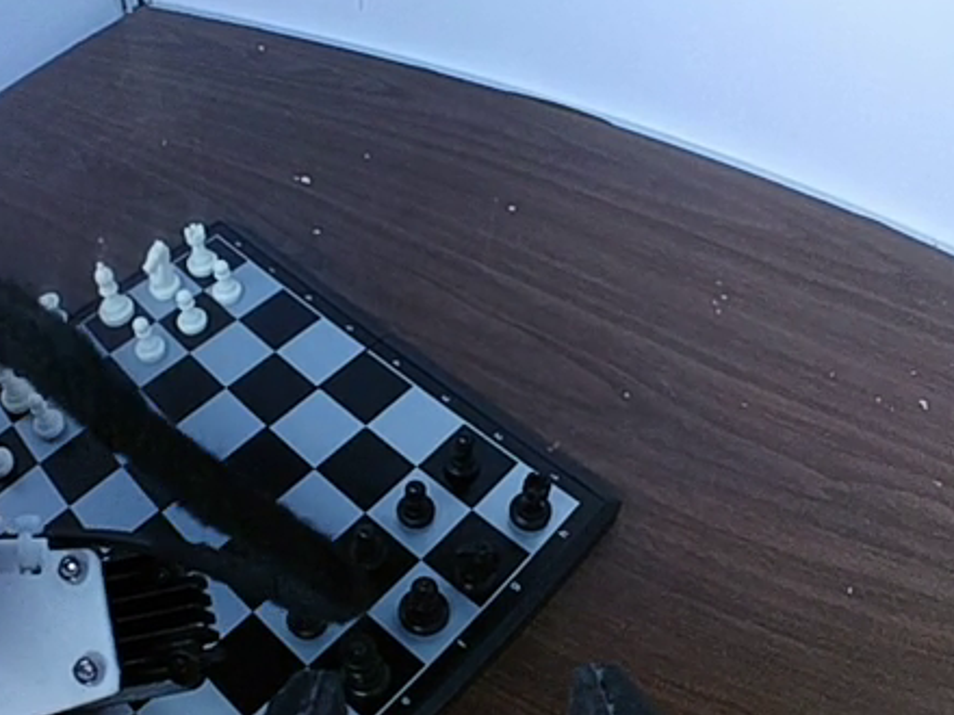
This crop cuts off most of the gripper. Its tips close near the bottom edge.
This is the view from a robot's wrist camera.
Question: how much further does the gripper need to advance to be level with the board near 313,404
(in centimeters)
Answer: Around 23.0 centimeters to go.

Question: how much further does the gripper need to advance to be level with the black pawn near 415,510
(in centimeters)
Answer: Around 17.5 centimeters to go.

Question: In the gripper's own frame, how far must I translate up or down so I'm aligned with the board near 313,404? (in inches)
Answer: The up/down move of the end effector in its own frame that lines it up with the board near 313,404 is 3.5 inches down.

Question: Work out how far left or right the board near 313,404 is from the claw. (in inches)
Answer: From here, 2.5 inches to the left.

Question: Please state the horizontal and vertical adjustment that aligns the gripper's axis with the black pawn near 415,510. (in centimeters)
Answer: Move 1.5 centimeters to the left and 10.6 centimeters down.

